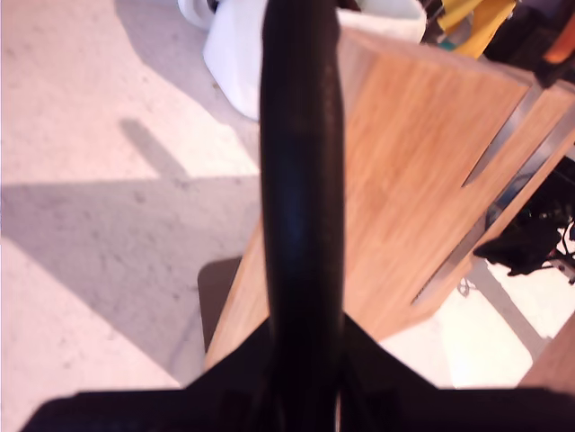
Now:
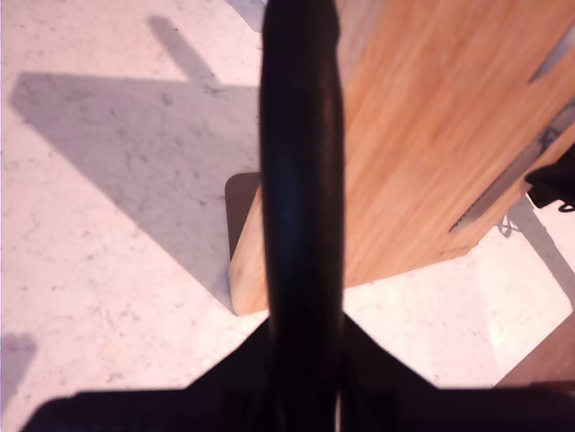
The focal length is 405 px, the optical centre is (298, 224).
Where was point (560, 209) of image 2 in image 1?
[508, 274]
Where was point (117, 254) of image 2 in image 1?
[93, 359]
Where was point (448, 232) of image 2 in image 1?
[410, 304]
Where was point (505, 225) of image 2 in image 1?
[463, 285]
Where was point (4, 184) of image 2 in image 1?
out of view
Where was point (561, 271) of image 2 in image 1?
[519, 324]
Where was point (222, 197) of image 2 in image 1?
[195, 288]
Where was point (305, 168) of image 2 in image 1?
moved
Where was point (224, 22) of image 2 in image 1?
[191, 119]
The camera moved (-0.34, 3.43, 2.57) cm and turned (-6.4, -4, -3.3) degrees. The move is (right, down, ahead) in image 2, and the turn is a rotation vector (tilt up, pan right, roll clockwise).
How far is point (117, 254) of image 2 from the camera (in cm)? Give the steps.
In image 1: (93, 359)
Lens distortion: small
Without the rotation = (93, 359) rotated by (6.4, 4, 3.3) degrees = (127, 297)
Disparity in y = 297 - 254 = 43 px
Pixels from centre = 297 - 224 = 73 px
Depth = (focal length * move down - pixels from centre * move ahead) / disparity = (405 * 3.43 - 73 * 2.57) / 43 = (1389.15 - 187.61) / 43 = 1201.54 / 43 = 27.9 cm
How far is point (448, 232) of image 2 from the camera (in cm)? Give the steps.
In image 1: (410, 304)
Lens distortion: small
Without the rotation = (410, 304) rotated by (6.4, 4, 3.3) degrees = (435, 266)
Disparity in y = 266 - 232 = 34 px
Pixels from centre = 266 - 224 = 42 px
Depth = (focal length * move down - pixels from centre * move ahead) / disparity = (405 * 3.43 - 42 * 2.57) / 34 = (1389.15 - 107.94) / 34 = 1281.21 / 34 = 37.7 cm
